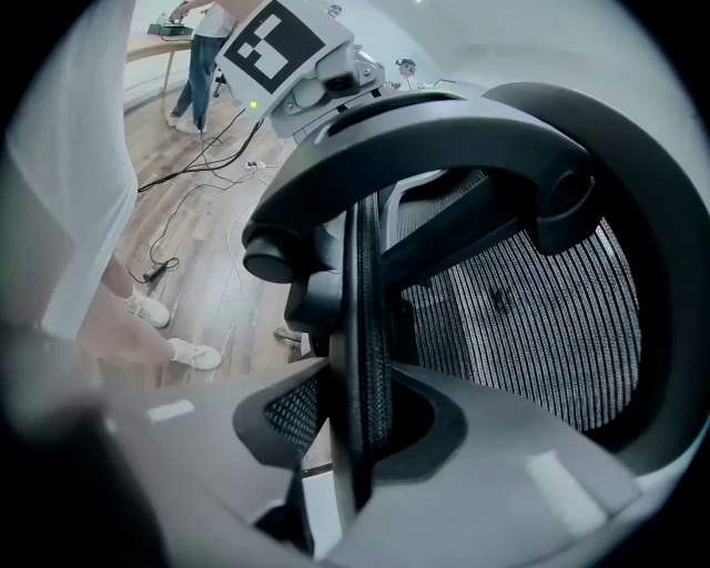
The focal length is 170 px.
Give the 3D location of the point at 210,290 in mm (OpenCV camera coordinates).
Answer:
(-873, 70, 814)

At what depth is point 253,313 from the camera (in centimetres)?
95.4

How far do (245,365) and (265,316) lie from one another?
0.328 m

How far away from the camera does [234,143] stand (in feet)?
3.929

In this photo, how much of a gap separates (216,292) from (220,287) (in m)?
0.035

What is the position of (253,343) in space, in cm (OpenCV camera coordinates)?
(-62.4, 39.6, 88.8)

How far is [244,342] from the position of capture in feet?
2.809

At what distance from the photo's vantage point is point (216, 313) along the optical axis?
0.801m

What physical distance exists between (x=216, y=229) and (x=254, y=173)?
2.372 ft

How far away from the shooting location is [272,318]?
3.356 feet

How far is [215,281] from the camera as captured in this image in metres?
0.853

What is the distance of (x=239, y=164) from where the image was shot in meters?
1.185

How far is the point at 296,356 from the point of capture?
3.402ft

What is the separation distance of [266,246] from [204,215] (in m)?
1.376

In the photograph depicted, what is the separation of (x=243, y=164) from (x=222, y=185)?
14.61 inches

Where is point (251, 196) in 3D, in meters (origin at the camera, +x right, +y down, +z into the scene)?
(-0.883, -0.691, 1.194)

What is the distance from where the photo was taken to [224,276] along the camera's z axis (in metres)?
0.898
